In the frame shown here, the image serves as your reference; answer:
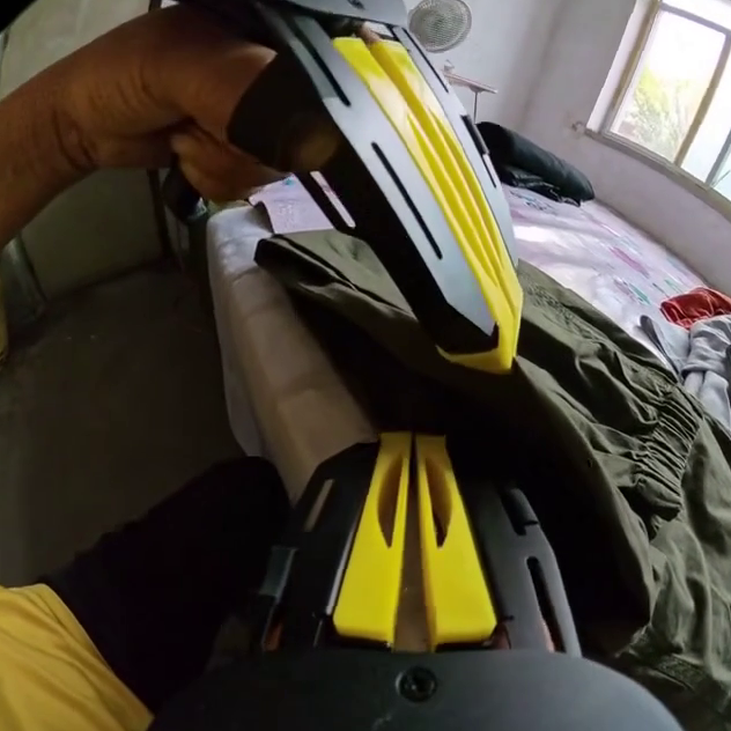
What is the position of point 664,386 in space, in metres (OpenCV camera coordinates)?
(0.299, 0.006, 0.241)

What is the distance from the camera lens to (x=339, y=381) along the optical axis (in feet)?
0.846

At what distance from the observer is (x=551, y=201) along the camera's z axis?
1.198 meters

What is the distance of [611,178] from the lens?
6.294 ft

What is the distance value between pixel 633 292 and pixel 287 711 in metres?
0.940

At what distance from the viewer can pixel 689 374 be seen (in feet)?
1.217

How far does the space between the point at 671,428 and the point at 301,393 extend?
32.9cm

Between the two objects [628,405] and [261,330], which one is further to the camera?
[261,330]

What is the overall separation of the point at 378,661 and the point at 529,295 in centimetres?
39.2

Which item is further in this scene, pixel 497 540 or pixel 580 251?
pixel 580 251

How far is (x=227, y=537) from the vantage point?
1.192 feet

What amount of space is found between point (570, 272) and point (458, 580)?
0.698 metres

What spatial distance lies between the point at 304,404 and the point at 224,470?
29.5cm

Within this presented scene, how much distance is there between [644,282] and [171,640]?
4.319 feet

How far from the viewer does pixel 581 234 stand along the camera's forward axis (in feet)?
2.929

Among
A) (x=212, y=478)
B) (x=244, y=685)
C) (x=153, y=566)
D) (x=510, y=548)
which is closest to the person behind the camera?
(x=244, y=685)

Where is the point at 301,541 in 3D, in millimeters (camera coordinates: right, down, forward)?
(-16, 41, 70)

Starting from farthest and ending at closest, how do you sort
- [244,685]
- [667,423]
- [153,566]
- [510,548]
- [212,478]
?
1. [212,478]
2. [153,566]
3. [667,423]
4. [510,548]
5. [244,685]

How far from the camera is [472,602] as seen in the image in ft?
0.169

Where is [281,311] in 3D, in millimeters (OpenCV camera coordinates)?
(-83, -54, 319)

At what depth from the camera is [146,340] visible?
1.420 metres

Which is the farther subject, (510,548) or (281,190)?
(281,190)

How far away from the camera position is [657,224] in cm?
170.5
